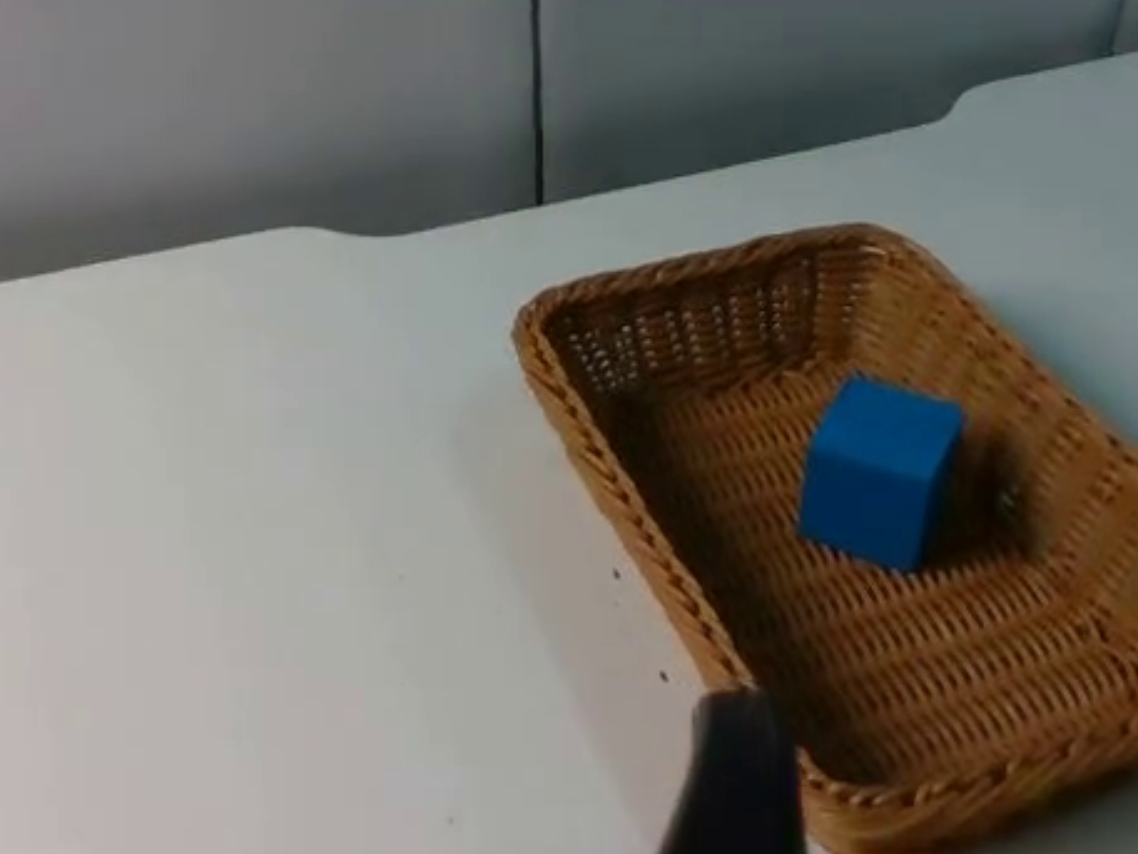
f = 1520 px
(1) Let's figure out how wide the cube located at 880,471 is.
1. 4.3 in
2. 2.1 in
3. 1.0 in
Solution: 2. 2.1 in
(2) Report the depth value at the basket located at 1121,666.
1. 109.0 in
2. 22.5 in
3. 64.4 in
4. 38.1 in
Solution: 2. 22.5 in
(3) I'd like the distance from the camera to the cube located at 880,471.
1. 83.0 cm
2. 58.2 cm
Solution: 2. 58.2 cm
